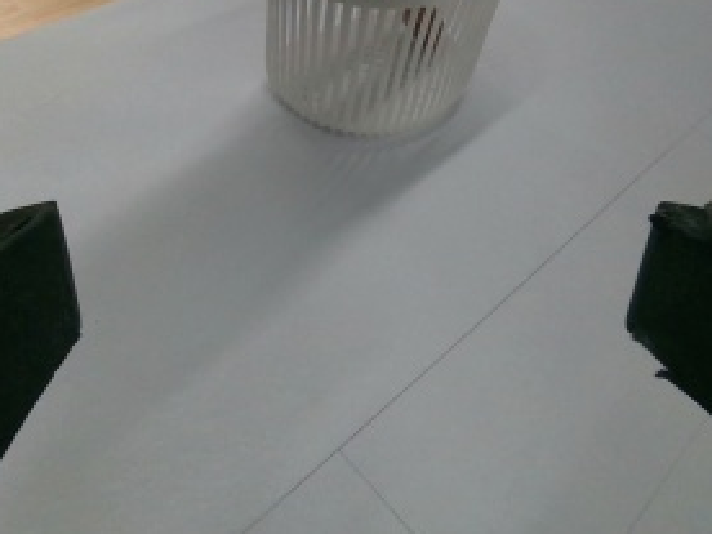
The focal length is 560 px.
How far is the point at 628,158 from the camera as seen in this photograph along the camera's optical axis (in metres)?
0.34

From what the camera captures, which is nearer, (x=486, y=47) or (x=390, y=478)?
(x=390, y=478)

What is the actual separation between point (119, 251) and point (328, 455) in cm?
12.8

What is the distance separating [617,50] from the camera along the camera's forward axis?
0.40m

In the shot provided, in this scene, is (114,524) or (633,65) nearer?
(114,524)

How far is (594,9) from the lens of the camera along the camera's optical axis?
428 mm

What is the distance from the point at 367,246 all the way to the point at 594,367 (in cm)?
11.4

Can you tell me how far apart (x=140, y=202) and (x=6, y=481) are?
132 mm

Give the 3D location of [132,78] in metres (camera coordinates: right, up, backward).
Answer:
(-0.126, 0.107, -0.309)

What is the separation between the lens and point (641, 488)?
0.22 m

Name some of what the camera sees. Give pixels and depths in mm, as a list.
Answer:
- basket [377,42]: 255 mm

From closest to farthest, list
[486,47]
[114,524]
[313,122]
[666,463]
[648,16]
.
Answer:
[114,524]
[666,463]
[313,122]
[486,47]
[648,16]

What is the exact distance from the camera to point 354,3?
9.31 inches

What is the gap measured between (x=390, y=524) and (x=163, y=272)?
139mm

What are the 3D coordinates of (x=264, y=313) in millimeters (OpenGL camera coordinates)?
(-40, -20, -238)

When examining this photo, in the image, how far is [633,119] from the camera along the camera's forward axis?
35.7 cm

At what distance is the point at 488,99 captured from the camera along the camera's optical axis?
0.35 metres

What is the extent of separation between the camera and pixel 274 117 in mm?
308
